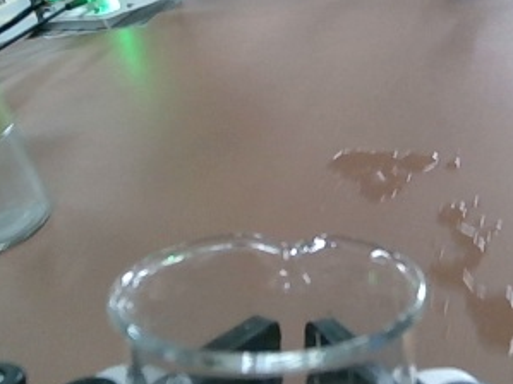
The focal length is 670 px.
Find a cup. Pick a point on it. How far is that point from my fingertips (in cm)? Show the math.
Where the fingertips would meet: at (300, 337), depth ≈ 16.4 cm
Cup: at (273, 367), depth ≈ 10.5 cm
Forward = object depth − fingertip depth = 10.5 − 16.4 = -5.9 cm
Right of the fingertips ≈ 0.0 cm
Down from the fingertips ≈ -1.7 cm
Total distance = √(forward² + right² + down²) = √((-5.9)² + 0.0² + (-1.7)²) = 6.1 cm
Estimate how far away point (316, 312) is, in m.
0.146
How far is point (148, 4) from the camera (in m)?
1.055
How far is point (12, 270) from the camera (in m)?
0.484
